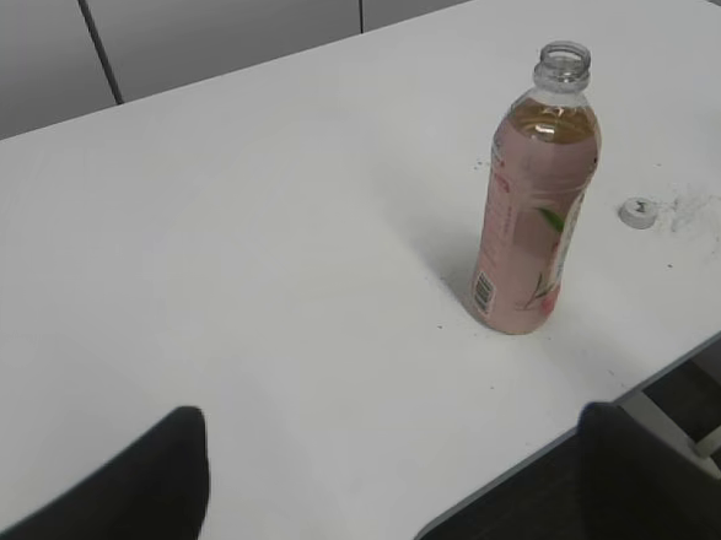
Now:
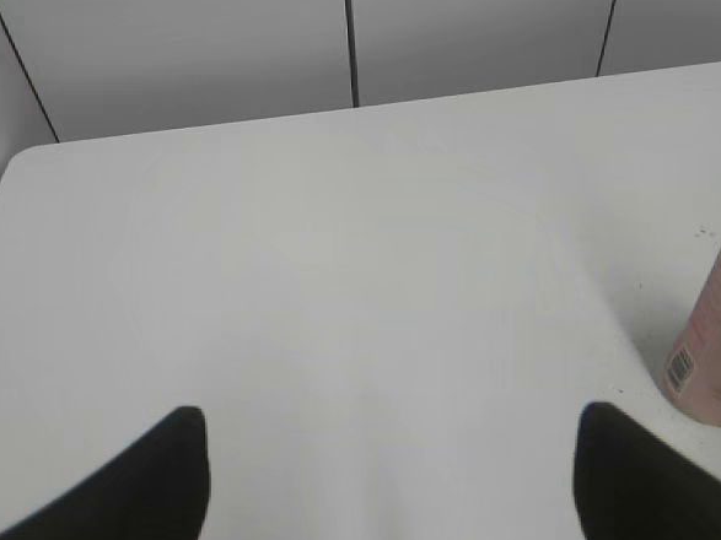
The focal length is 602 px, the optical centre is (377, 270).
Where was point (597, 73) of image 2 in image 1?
[359, 31]
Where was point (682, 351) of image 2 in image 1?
[481, 277]
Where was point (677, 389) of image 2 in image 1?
[485, 311]
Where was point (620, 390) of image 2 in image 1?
[440, 326]
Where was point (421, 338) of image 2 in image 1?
[246, 329]
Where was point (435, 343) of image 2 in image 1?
[261, 330]
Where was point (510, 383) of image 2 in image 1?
[342, 349]
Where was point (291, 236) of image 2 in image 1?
[77, 259]
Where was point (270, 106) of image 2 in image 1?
[19, 120]
